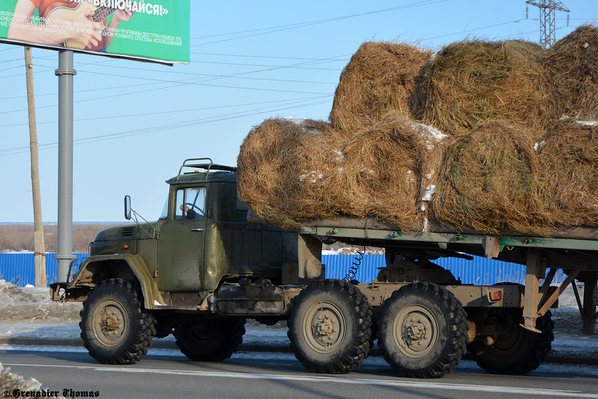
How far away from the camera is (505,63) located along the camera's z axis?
16.1 meters

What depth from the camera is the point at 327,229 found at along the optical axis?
1717cm

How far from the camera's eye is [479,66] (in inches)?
642

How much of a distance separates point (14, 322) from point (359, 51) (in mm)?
17763

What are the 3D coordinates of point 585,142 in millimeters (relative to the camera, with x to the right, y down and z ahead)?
(2977, -593, 14102)

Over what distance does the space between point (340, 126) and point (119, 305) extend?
14.9 feet

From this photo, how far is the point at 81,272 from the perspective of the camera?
2072 cm

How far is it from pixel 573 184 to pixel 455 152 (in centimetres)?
182

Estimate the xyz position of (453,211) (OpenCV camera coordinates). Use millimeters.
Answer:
(1735, 131, 15211)

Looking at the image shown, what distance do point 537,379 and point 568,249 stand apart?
8.99 feet

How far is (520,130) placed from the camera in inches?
588

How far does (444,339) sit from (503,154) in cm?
233

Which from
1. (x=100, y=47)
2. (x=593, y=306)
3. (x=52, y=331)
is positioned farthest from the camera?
(x=100, y=47)

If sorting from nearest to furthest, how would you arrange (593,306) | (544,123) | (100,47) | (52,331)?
(544,123) < (593,306) < (52,331) < (100,47)

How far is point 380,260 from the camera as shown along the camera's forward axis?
51.7 m

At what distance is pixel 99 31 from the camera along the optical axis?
35.9 m

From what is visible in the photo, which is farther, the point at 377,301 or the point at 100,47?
the point at 100,47

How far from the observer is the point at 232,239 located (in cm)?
1978

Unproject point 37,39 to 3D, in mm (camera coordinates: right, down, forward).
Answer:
(-6559, -4000, 33969)

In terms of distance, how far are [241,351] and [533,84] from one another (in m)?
10.5

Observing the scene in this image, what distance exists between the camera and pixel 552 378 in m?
16.8

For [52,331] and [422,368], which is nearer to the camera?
[422,368]

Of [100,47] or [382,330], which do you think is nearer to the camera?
[382,330]
